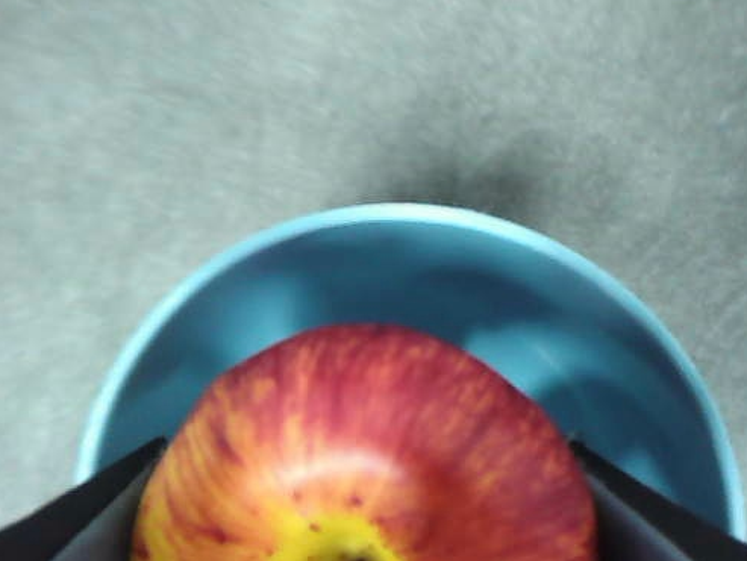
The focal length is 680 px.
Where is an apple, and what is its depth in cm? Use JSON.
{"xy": [358, 484], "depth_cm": 8.7}
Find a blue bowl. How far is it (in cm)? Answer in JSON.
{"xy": [471, 279], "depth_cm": 14.7}
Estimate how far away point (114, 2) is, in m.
0.184
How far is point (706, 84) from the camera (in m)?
0.167
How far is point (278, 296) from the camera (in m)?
0.151
